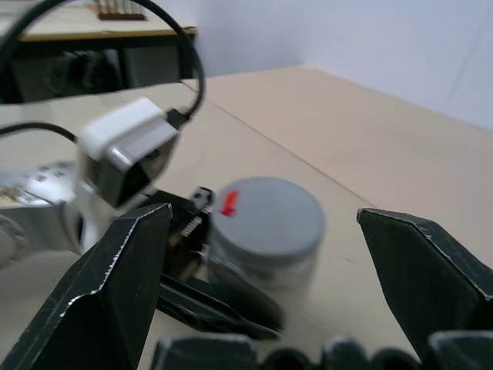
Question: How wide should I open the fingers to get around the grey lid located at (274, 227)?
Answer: That'd be about 5 cm.

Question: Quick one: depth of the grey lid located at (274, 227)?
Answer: Roughly 14 cm.

